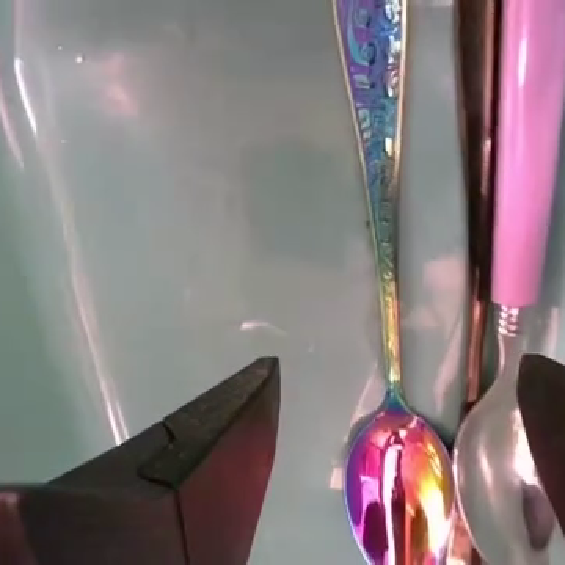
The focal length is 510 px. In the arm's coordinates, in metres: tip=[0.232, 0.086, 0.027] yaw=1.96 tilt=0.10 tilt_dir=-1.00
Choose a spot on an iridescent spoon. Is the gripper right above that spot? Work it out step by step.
Iridescent spoon: pixel (390, 377)
Spot straight below the gripper: (403, 307)
Offset right in the picture ≈ -0.004 m
Offset up in the picture ≈ -0.022 m
Picture right, in the arm's axes = (cos(yaw), sin(yaw)) = (cos(1.96), sin(1.96)) = (-0.379, 0.925)
Picture up, in the arm's axes = (-sin(yaw), cos(yaw)) = (-0.925, -0.379)
Move = offset right · picture right + offset up · picture up = -0.004 · (-0.379, 0.925) + (-0.022) · (-0.925, -0.379) = (0.022, 0.005) m
New position = tip + move = (0.232, 0.086) + (0.022, 0.005) = (0.254, 0.091) m
Length of the move = √(0.022² + 0.005²) = 0.023 m
Lined up (within 0.02 m)? 0.023 ≥ 0.02, so no
